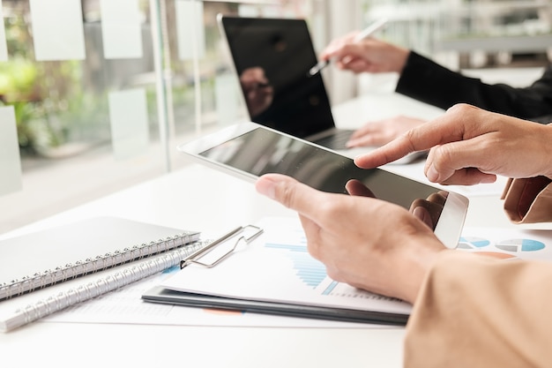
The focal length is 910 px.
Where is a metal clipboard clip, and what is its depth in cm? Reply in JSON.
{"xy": [220, 241], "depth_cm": 74.2}
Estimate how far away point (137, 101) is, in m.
1.11
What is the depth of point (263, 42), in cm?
115.8
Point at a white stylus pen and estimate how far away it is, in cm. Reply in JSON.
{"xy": [355, 40], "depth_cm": 129.2}
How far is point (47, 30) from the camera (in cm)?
93.2
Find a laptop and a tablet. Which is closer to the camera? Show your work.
Laptop: pixel (286, 81), depth ~ 118.9 cm
Tablet: pixel (321, 172), depth ~ 74.3 cm
Depths: 74.3 < 118.9
Closer: tablet
